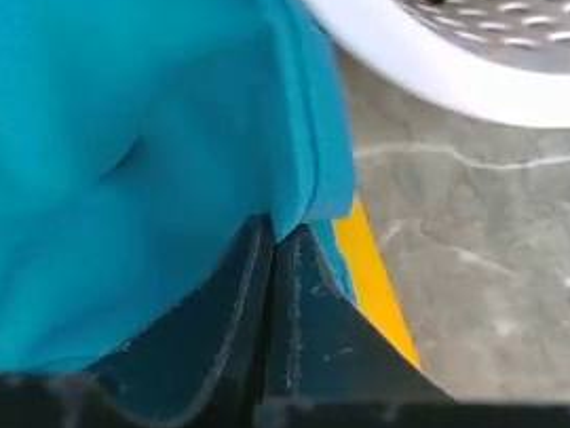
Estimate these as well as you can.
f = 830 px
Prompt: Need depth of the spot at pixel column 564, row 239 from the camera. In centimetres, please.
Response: 27.4 centimetres

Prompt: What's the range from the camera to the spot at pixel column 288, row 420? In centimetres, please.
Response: 3.4 centimetres

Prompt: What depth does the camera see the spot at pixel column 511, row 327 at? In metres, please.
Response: 0.279 metres

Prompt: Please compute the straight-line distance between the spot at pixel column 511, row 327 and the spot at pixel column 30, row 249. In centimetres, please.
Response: 16.2 centimetres

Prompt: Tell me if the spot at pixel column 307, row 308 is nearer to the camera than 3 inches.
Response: no

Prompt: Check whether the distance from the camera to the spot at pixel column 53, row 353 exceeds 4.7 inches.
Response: yes

